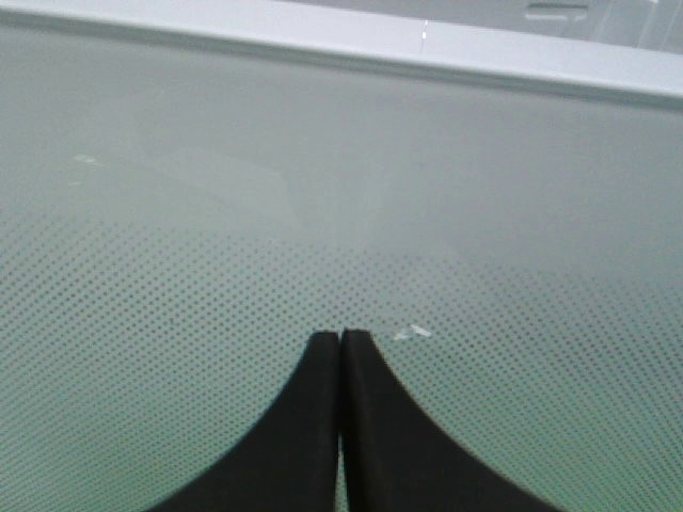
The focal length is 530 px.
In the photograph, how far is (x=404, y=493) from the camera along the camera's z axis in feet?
0.20

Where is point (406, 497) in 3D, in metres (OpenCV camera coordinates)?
(0.008, 0.030, 0.060)

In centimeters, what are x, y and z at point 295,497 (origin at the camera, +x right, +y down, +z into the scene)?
(-0.5, 3.0, 6.0)

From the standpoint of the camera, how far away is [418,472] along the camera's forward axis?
0.07 metres

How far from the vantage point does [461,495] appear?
61 mm

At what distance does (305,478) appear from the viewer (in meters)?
0.07

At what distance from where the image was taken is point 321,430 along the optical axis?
0.08 meters

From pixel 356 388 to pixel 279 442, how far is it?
0.067ft

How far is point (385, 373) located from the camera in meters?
0.10

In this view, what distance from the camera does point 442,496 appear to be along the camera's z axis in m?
0.06

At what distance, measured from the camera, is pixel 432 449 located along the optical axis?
0.07 metres

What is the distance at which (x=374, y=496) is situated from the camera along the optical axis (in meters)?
0.06

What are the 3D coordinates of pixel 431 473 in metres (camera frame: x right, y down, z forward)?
(0.012, 0.030, 0.067)
